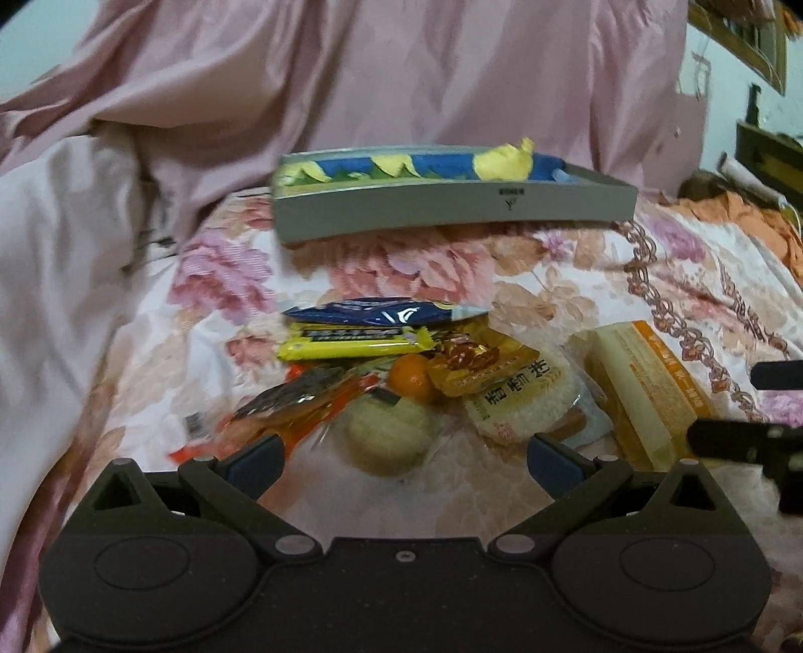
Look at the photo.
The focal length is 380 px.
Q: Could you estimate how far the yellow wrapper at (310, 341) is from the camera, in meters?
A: Somewhere near 0.265 m.
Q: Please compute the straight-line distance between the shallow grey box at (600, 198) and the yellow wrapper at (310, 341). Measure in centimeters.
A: 29.0 cm
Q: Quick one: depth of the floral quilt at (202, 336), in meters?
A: Maybe 0.265 m.
